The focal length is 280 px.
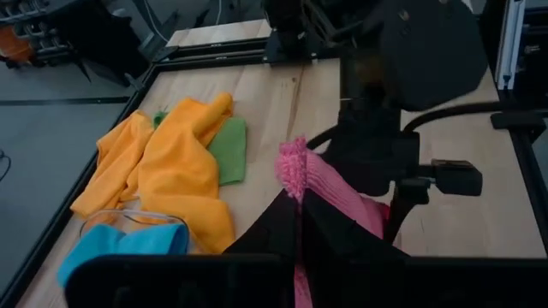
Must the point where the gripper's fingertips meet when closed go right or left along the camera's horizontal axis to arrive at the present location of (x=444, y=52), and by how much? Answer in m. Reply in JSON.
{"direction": "right", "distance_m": 0.091}

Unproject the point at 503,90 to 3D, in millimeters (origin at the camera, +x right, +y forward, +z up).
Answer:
(365, 440, 107)

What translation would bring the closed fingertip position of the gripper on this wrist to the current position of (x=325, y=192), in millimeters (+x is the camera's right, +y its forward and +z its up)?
(12, 14, 3)

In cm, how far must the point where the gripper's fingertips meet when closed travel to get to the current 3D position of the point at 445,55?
13.3

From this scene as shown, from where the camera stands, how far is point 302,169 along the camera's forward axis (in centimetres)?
10.8

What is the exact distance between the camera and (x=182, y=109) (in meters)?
0.551

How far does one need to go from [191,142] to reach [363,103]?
1.010ft

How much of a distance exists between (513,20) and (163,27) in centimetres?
290.0

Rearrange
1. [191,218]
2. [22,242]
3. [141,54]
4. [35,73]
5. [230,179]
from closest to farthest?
[191,218]
[230,179]
[22,242]
[141,54]
[35,73]

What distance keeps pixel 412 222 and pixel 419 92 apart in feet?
0.823

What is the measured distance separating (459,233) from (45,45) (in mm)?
3494

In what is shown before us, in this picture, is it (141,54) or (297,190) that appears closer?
(297,190)

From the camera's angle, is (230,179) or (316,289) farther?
(230,179)

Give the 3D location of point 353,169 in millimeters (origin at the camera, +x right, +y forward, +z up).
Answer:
(58, 208, -10)

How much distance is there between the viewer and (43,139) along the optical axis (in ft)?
7.078

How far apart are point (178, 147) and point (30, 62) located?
11.288 feet

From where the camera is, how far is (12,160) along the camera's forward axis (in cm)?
208.2

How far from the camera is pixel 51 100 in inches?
96.67

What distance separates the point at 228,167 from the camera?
47.7 cm

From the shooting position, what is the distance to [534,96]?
477 mm

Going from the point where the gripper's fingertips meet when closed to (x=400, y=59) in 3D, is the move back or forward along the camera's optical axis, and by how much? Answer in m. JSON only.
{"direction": "forward", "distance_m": 0.056}

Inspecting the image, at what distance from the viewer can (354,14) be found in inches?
8.39

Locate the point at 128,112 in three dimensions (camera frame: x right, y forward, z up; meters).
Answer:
(-0.342, 0.640, 0.102)

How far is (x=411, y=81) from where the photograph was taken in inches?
6.56

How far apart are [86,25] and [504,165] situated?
245.1 cm

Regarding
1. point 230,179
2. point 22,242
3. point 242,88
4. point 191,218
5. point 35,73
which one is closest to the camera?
point 191,218

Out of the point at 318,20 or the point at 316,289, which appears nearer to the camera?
the point at 316,289
